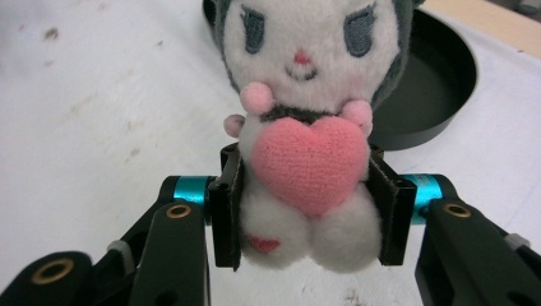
Q1. Need depth of the plush toy @ (306, 96) from the camera. In centimeters, please. Digits only.
A1. 7.8

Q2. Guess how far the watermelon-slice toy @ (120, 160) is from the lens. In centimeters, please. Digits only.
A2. Not in view

Q3. From the camera, how far is the point at (519, 244) (centimeters)? Digits only.
A3. 6.2

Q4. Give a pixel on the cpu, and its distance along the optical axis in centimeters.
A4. Not found

